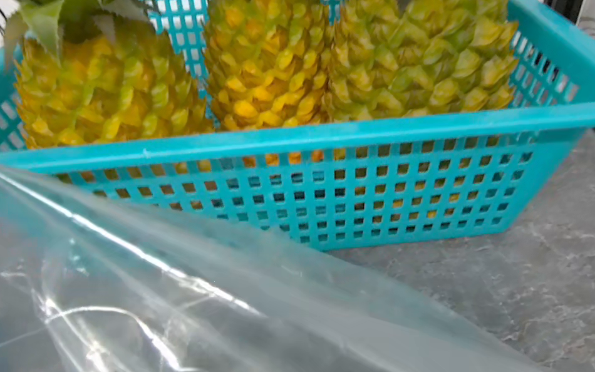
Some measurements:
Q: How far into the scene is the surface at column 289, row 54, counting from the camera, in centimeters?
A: It's 25.5cm away.
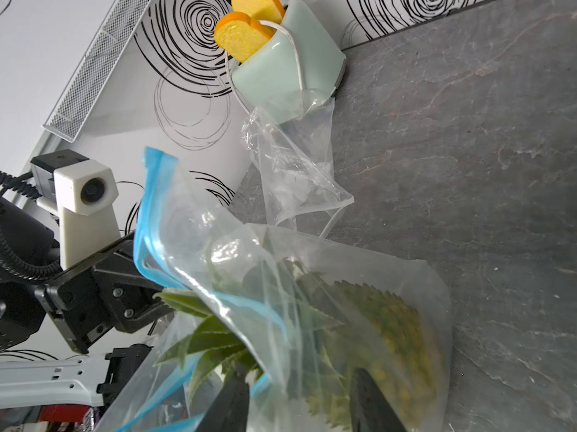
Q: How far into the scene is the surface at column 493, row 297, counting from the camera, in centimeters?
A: It's 24.8cm away.
